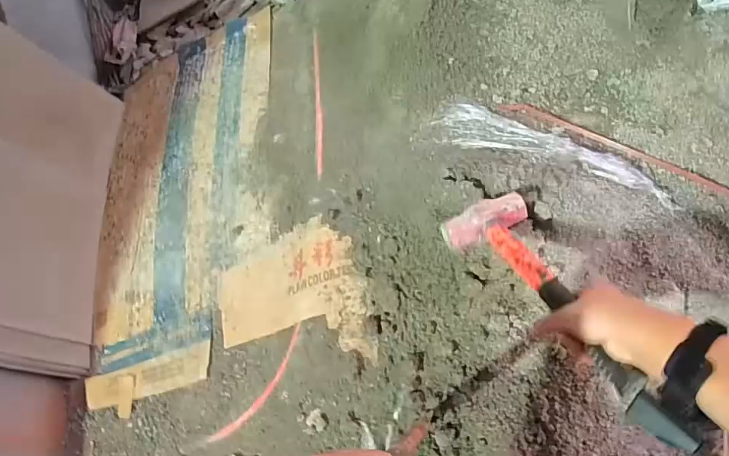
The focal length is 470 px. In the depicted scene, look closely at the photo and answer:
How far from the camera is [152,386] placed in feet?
2.754

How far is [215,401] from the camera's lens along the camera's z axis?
0.773 meters

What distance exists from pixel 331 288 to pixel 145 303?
0.494 meters

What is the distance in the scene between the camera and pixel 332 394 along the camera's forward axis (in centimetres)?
68.7

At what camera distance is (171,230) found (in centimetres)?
99.7

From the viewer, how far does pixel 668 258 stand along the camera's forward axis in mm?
534

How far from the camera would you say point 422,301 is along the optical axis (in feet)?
2.152

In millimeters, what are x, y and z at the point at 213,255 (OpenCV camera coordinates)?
(-305, 43, 906)

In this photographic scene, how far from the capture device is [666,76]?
641mm

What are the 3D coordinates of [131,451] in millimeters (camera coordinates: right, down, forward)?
(-526, 423, 825)

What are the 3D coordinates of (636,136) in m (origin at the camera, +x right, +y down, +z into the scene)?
(0.420, -0.164, 0.650)

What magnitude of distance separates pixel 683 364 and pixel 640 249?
0.317m

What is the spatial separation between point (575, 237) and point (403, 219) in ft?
0.874

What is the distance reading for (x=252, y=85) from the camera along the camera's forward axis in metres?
1.068

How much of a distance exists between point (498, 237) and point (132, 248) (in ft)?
2.867

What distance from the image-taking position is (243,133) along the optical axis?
1018 mm

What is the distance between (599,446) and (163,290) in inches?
34.32
